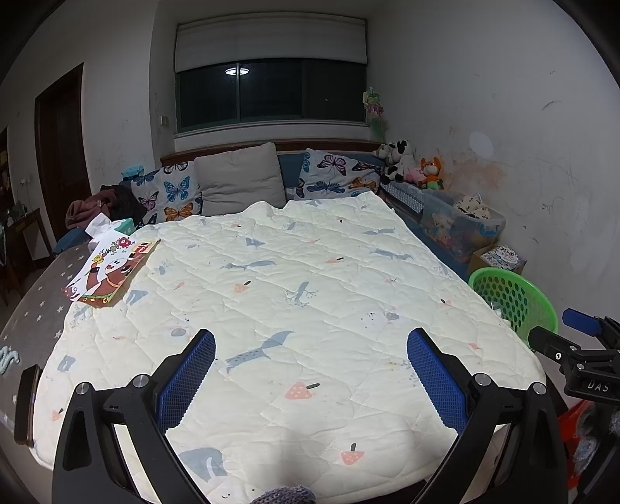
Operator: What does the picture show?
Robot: A room with a large quilt-covered surface, cushions along the back, stuffed toys and storage bins on the right, and black gripper jaws in front.
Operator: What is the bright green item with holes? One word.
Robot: Basket
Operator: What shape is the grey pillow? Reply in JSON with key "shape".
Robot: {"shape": "square"}
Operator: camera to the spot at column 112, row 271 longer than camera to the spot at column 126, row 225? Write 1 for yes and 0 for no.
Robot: 0
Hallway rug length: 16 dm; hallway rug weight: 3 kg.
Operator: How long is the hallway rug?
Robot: 16 dm
